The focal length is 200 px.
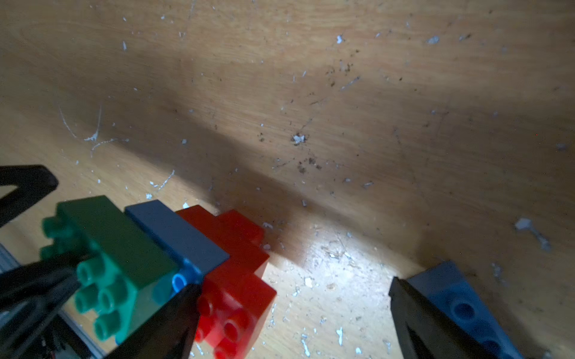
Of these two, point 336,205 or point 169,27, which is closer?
point 336,205

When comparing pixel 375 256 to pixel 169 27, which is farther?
pixel 169 27

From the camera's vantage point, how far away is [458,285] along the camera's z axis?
8.9 cm

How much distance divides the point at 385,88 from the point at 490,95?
0.044 metres

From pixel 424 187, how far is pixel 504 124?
0.134 ft

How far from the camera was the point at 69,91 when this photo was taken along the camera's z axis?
0.222 metres

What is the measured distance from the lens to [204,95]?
0.152 meters

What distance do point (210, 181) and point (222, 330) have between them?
0.099 meters

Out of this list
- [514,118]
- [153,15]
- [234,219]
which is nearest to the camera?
[514,118]

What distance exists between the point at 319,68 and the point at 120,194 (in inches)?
8.86

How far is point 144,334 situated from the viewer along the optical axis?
0.221 ft

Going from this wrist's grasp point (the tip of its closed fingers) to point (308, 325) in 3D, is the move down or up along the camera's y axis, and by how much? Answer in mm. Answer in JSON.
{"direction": "down", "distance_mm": 44}

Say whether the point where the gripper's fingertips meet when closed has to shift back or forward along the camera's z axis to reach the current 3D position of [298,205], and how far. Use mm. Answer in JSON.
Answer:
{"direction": "forward", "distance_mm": 37}

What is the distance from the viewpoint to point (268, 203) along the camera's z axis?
140 millimetres

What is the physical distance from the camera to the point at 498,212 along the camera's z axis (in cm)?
9.4

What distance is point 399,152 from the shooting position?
0.351 ft

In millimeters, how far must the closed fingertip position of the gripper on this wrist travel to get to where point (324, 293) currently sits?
47

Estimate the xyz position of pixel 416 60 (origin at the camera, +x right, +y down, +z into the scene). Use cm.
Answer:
(6.3, -5.5, 10.0)

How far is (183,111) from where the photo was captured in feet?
0.530

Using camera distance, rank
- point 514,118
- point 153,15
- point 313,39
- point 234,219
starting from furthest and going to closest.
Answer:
point 153,15, point 234,219, point 313,39, point 514,118

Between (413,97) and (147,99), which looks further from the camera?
(147,99)

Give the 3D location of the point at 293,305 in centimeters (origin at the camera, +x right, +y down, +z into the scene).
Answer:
(0.3, 8.4, 14.1)

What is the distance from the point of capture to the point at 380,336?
0.396ft

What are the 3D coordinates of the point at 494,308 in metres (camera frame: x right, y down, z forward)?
(0.100, 0.059, 0.098)

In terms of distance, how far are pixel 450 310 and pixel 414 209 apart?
43 millimetres

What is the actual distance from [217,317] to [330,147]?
9.8 cm

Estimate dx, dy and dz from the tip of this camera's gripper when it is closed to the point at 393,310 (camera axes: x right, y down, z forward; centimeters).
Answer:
(5.1, 1.0, 0.4)
